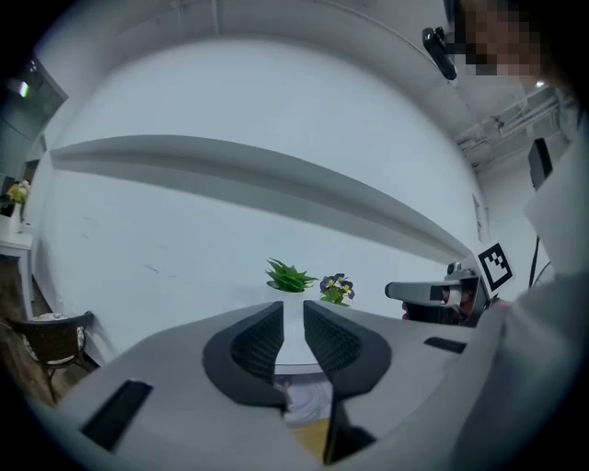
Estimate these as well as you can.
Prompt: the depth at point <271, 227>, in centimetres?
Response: approx. 52.4 centimetres

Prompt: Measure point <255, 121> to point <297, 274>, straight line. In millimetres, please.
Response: approx. 518 millimetres

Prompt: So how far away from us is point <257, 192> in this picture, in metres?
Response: approx. 0.525 metres

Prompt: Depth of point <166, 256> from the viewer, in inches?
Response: approx. 16.7 inches

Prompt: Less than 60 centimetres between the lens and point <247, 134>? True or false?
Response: true

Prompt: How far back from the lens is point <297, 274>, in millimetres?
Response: approx. 360 millimetres

